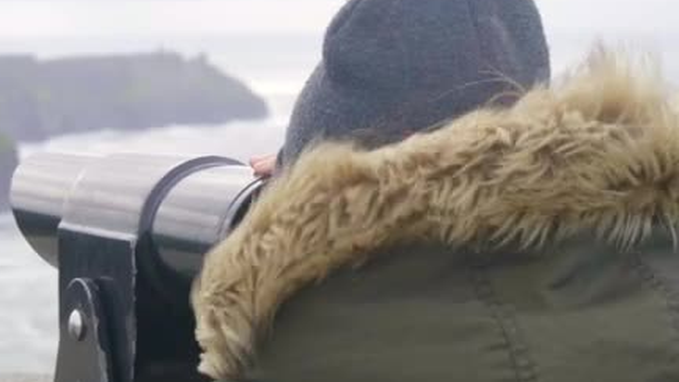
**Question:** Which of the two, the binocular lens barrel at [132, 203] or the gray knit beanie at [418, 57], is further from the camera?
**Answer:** I'd go with the binocular lens barrel.

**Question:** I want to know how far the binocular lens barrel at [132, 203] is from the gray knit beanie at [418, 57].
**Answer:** Roughly 450 mm in a straight line.

